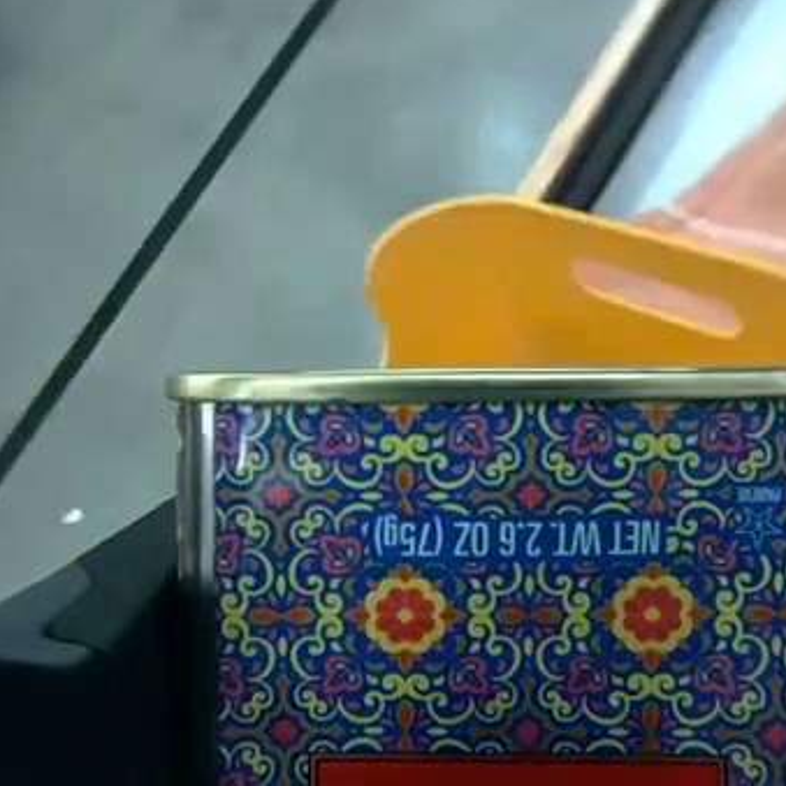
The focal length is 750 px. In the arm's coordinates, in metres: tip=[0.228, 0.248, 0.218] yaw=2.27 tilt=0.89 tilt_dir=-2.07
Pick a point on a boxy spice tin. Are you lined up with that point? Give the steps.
Boxy spice tin: pixel (506, 566)
Spot straight below the gripper: (476, 506)
Offset right in the picture ≈ 0.016 m
Offset up in the picture ≈ -0.017 m
Picture right, in the arm's axes = (cos(yaw), sin(yaw)) = (cos(2.27), sin(2.27)) = (-0.644, 0.765)
Picture up, in the arm's axes = (-sin(yaw), cos(yaw)) = (-0.765, -0.644)
Move = offset right × picture right + offset up × picture up = 0.016 × (-0.644, 0.765) + (-0.017) × (-0.765, -0.644) = (0.003, 0.023) m
Target = tip + move = (0.228, 0.248) + (0.003, 0.023) = (0.231, 0.271) m
Length of the move = √(0.003² + 0.023²) = 0.023 m
Lined up (within 0.02 m)? 0.023 ≥ 0.02, so no
